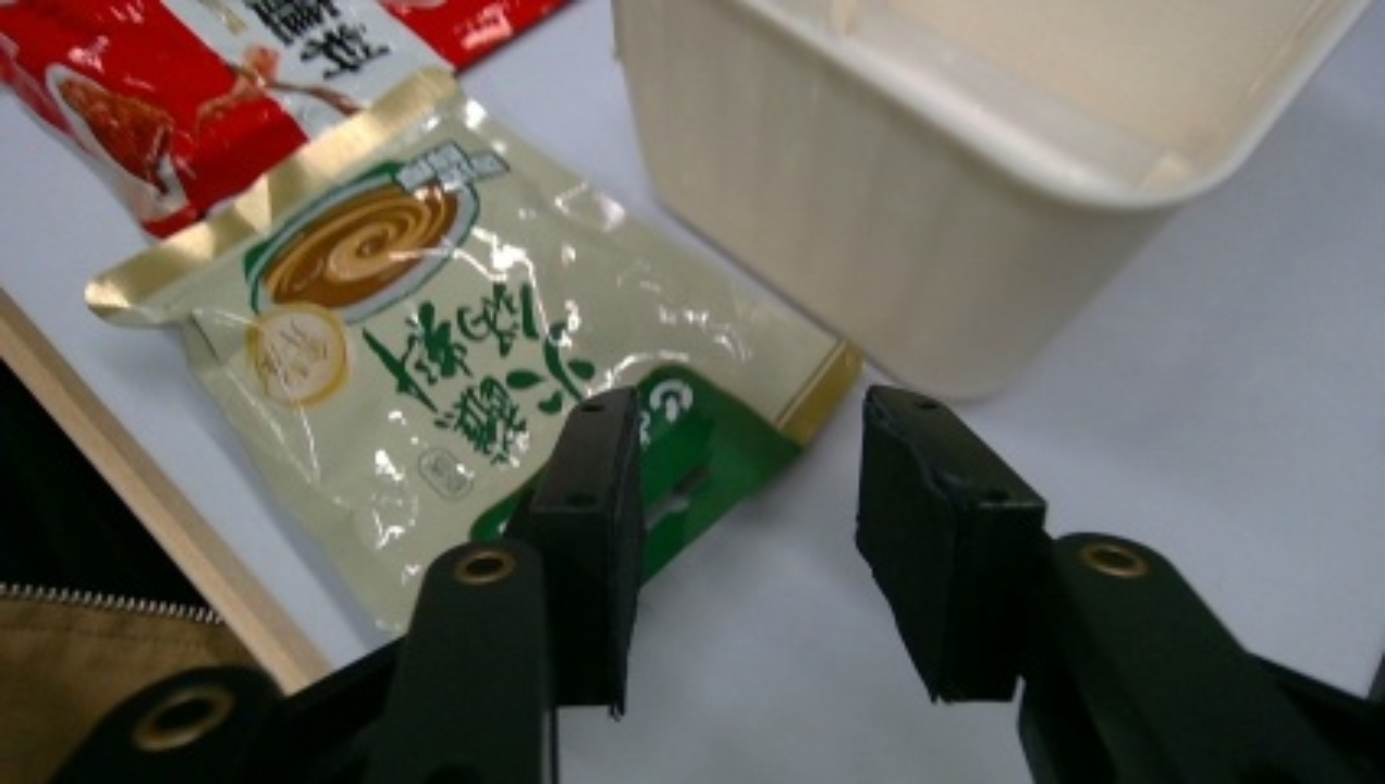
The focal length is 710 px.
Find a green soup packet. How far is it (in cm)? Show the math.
Pixel: (419, 292)
Edge pixels: (287, 512), (620, 208)
Apparent size = sqrt((620 - 287)**2 + (512 - 208)**2) = 451 px
Actual size ~ 13.0 cm
Distance = focal length * actual size / apparent size = 710 * 13.0 / 451 = 20.5 cm
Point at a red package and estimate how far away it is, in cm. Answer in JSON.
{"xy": [184, 89], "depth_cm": 24.0}
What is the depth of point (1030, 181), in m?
0.114
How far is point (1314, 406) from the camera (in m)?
0.198
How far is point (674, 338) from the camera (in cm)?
20.7
